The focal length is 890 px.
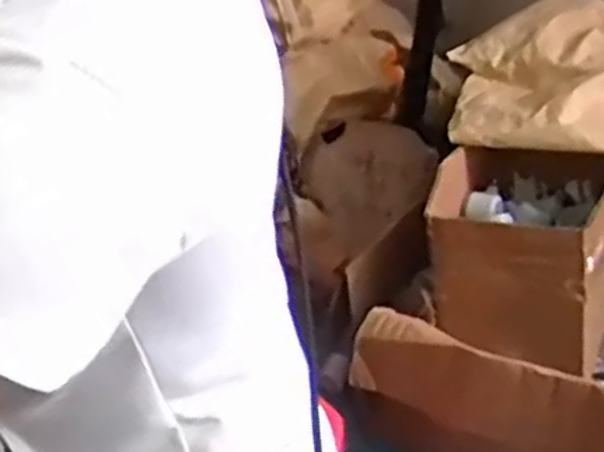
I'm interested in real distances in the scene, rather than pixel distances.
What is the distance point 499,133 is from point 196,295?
92.7cm

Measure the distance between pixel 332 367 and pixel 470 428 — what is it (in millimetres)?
330

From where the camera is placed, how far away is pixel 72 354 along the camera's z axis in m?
0.40

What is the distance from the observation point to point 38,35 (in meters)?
0.33

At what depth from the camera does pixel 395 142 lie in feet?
5.60

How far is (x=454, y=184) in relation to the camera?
1361 mm

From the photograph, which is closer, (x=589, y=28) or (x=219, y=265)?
(x=219, y=265)

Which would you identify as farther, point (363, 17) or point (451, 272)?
point (363, 17)

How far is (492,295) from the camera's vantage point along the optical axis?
4.059ft

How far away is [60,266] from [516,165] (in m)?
1.13

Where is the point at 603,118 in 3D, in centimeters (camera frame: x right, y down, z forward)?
(44.8, -16.1, 130.3)

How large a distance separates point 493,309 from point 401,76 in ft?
2.70

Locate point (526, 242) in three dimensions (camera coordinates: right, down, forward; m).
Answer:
(0.297, 0.022, 1.167)

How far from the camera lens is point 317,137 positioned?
73.11 inches

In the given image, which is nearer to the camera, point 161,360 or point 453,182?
point 161,360

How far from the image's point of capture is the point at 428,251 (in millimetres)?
1245

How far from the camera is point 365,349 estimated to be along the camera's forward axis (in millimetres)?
1205

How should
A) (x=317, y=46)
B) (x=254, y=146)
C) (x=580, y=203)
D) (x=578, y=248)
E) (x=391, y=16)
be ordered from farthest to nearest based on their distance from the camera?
(x=391, y=16), (x=317, y=46), (x=580, y=203), (x=578, y=248), (x=254, y=146)

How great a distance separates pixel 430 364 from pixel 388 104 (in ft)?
2.73

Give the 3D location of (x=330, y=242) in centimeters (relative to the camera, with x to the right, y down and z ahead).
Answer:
(5.4, 3.2, 169.6)

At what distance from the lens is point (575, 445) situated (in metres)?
1.14

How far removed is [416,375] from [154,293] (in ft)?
2.55

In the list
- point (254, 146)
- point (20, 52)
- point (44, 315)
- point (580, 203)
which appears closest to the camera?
point (20, 52)
